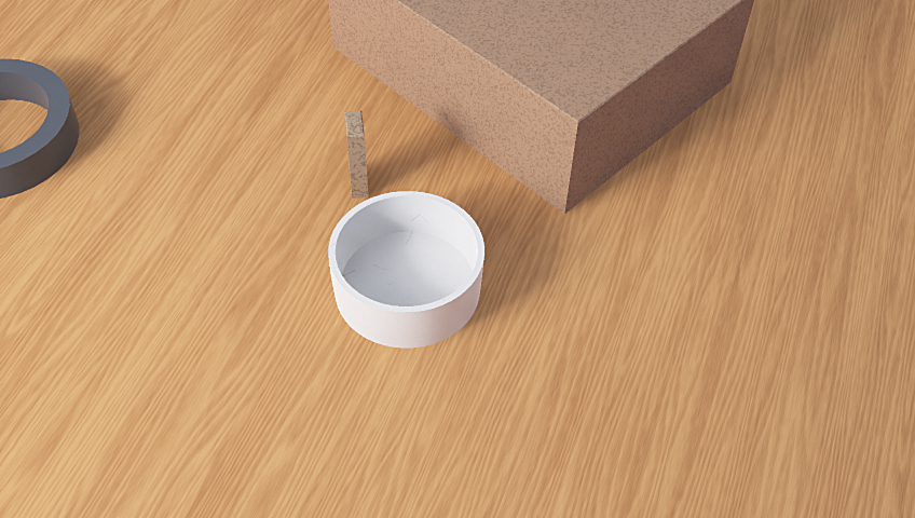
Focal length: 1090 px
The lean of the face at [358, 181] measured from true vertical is 0°.
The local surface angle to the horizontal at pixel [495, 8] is 0°.
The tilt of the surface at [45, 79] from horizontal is 0°.
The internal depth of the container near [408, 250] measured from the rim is 0.03 metres.
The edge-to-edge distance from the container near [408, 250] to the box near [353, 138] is 0.03 metres.
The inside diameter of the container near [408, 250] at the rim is 0.08 metres.
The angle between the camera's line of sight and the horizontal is 51°.
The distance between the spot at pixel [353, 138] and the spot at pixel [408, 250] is 0.07 metres.
